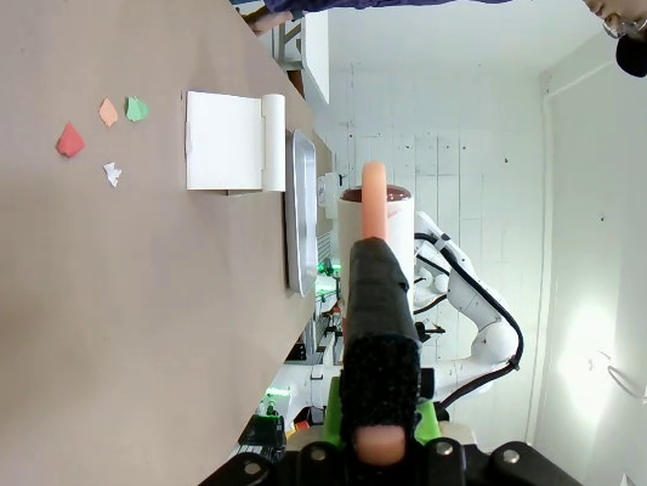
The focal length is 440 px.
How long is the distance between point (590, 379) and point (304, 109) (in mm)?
2838

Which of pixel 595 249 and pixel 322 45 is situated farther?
pixel 595 249

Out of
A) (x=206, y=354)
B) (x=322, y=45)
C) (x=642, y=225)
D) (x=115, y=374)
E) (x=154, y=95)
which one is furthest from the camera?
(x=642, y=225)

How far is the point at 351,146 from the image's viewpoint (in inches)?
152.64

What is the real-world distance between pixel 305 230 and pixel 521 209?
125.75 inches

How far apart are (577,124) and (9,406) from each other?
370.1cm

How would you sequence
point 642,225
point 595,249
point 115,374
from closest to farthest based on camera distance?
point 115,374 → point 642,225 → point 595,249

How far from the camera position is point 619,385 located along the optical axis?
2.243 meters

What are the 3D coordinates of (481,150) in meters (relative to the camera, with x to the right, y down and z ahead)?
(1.410, -0.844, 3.733)

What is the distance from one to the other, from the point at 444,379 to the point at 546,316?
3.097 m

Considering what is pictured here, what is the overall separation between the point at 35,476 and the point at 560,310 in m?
3.855

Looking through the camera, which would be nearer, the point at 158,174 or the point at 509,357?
the point at 158,174

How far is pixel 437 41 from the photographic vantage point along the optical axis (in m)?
3.210

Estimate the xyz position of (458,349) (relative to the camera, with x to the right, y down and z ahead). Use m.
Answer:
(1.202, 0.949, 3.738)

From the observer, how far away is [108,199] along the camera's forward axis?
29.4 centimetres

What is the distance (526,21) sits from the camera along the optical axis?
2652 mm

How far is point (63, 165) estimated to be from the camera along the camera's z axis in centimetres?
24.1

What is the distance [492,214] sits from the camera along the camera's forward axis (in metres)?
3.761

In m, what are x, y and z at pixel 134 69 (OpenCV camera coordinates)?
(-0.154, -0.141, 0.317)

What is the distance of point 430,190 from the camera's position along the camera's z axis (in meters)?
3.818

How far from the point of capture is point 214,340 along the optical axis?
0.497 metres

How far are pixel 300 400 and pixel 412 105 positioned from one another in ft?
10.641
